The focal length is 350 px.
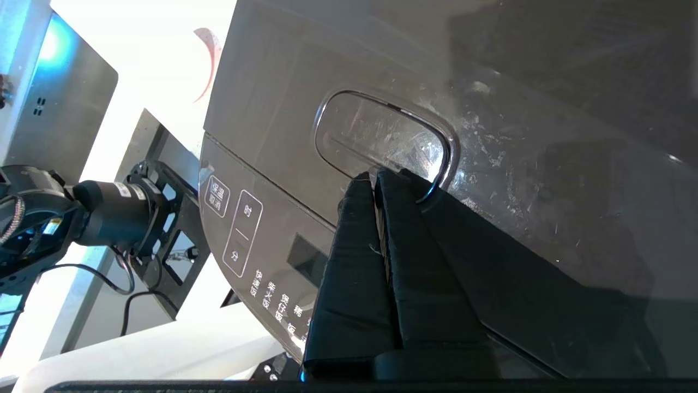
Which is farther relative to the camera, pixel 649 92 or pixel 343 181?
pixel 343 181

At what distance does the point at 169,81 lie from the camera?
546 mm

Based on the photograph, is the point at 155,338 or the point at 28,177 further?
the point at 28,177

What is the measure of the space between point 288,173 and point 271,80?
46mm

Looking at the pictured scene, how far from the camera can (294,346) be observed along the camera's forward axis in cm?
16.3

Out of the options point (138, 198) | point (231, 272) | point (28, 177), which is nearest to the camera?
point (231, 272)

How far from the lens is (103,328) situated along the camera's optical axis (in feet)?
2.59

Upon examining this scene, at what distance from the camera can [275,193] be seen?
16.8cm

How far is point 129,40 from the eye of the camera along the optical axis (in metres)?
0.62

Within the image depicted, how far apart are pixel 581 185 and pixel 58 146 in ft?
4.17

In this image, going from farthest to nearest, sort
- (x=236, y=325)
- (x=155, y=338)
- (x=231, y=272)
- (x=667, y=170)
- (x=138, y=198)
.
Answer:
(x=138, y=198) → (x=236, y=325) → (x=155, y=338) → (x=231, y=272) → (x=667, y=170)

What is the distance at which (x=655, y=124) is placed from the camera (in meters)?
0.09

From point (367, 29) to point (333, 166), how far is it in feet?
0.18

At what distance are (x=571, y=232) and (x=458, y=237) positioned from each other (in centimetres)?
3.4

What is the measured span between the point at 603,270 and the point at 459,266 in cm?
4.1

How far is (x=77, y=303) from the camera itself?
802mm

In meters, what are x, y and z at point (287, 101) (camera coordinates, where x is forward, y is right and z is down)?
(0.163, -0.030, -0.044)

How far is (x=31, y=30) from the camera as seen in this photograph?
867 mm

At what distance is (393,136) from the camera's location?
13.1 centimetres

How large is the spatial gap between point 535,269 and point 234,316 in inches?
11.04

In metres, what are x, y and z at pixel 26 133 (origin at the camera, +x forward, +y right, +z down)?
(0.928, -0.867, -0.169)

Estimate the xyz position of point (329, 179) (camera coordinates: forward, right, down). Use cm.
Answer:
(14.9, -1.0, -0.8)
